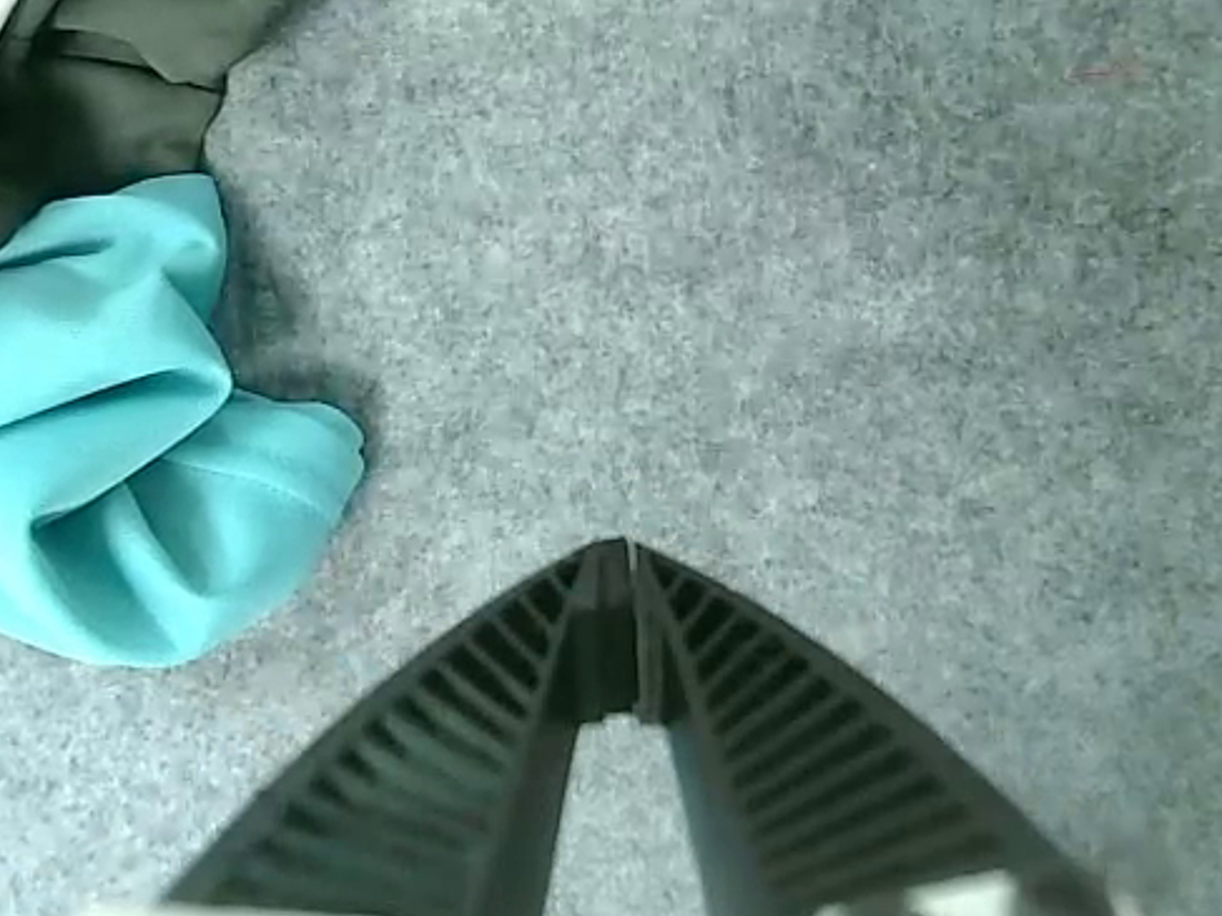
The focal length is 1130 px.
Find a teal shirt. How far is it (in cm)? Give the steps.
Pixel: (109, 505)
Edges: (130, 189), (130, 663)
Apparent size = 663 - 189 = 474 px
Real size ≈ 9.8 cm
Distance from the camera = focal length × real size / apparent size = 1130 × 9.8 / 474 = 23.4 cm
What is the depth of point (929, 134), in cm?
25.0
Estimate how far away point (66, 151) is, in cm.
24.9
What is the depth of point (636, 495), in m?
0.26
